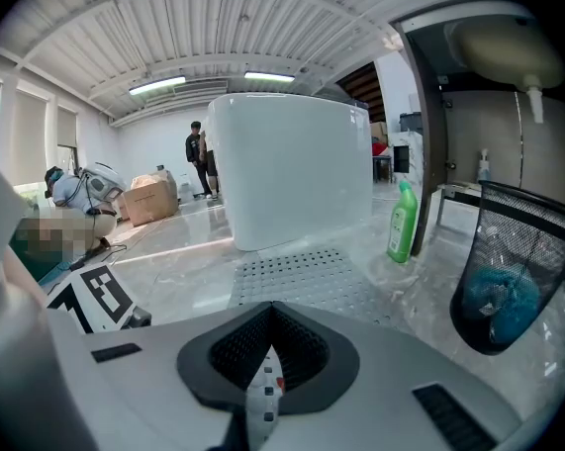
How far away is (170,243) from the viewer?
742 millimetres

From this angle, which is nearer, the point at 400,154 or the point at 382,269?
the point at 382,269

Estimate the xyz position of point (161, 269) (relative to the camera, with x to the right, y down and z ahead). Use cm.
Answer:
(-49.2, 18.0, 48.9)

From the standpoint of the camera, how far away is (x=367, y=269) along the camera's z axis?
394 millimetres

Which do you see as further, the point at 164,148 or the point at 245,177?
the point at 164,148

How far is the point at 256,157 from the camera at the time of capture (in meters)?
0.475

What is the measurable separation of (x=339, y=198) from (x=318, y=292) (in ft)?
1.520

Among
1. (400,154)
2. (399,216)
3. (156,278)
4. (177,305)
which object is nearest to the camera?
(177,305)

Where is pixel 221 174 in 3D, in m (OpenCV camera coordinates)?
(-0.222, -0.188, 0.506)

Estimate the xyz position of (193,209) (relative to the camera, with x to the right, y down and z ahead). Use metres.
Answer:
(-1.212, -0.230, 1.838)

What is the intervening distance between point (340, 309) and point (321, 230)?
0.415 metres

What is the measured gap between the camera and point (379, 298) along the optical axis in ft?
0.961

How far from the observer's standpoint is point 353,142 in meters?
0.615

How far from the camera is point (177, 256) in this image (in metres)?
0.585

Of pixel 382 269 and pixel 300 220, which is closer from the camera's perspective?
pixel 382 269

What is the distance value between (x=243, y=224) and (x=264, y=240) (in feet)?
0.342

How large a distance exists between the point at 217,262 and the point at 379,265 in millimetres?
547

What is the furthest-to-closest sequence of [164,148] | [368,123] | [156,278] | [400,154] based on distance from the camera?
[164,148] > [400,154] > [368,123] > [156,278]

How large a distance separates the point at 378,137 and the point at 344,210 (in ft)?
9.867

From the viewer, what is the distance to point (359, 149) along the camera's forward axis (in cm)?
63.8

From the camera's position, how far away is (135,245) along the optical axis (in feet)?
2.541

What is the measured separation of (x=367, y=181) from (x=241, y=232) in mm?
666

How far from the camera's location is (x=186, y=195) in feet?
10.648
